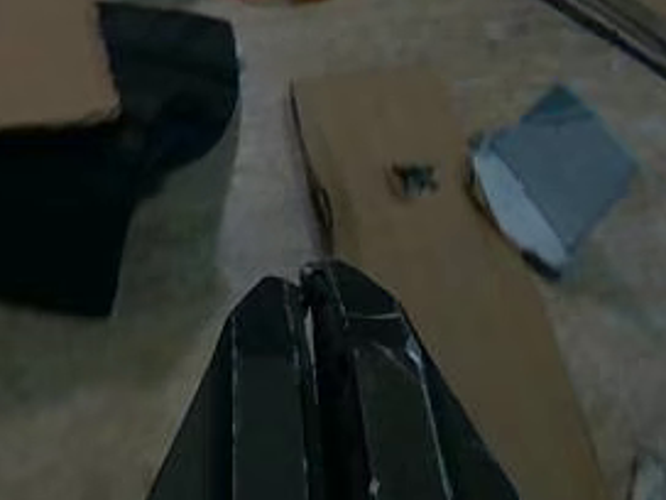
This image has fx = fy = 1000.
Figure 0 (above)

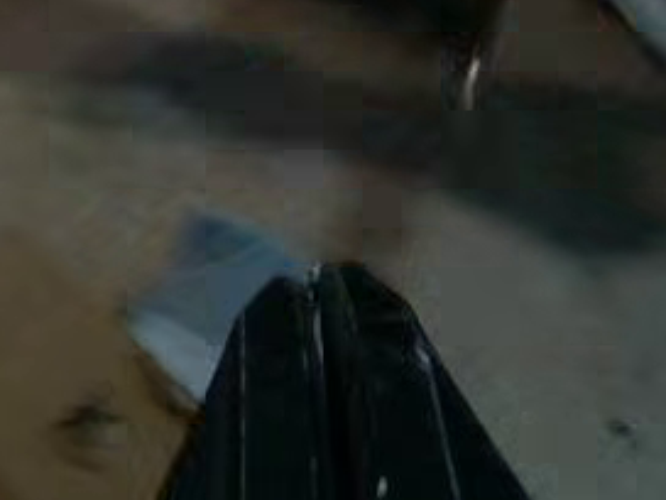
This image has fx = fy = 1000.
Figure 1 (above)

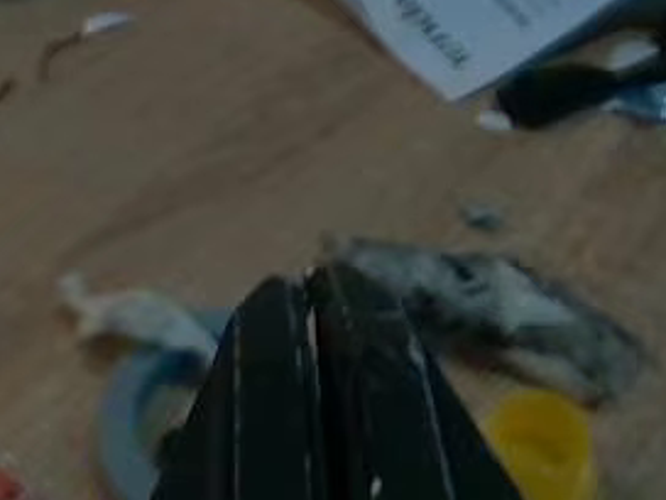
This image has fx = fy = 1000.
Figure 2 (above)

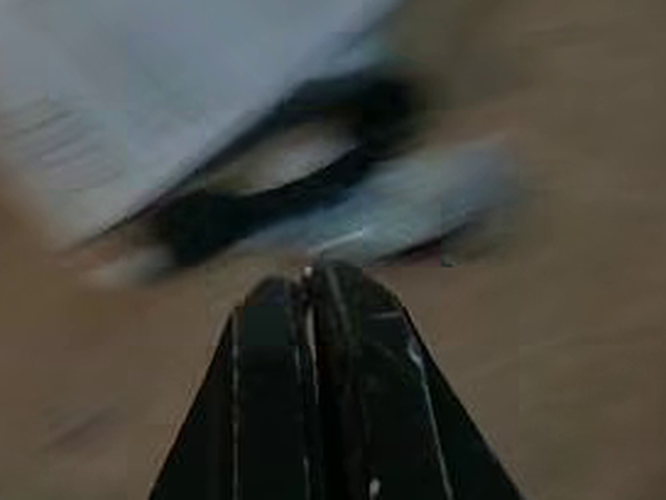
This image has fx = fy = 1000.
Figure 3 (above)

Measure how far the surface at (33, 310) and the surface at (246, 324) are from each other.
Best guess: 18.0 centimetres.
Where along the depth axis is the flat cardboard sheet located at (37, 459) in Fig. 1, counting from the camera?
About 18.1 centimetres.
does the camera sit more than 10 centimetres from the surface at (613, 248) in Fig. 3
yep
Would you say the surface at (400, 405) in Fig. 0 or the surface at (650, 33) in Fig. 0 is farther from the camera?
It would be the surface at (650, 33) in Fig. 0.
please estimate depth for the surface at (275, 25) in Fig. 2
Depth: 38.9 centimetres.
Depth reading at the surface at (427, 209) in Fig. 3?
The depth is 27.7 centimetres.
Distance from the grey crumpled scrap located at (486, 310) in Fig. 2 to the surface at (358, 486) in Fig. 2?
I'd say 19.6 centimetres.
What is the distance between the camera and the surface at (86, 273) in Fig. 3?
Roughly 27.1 centimetres.
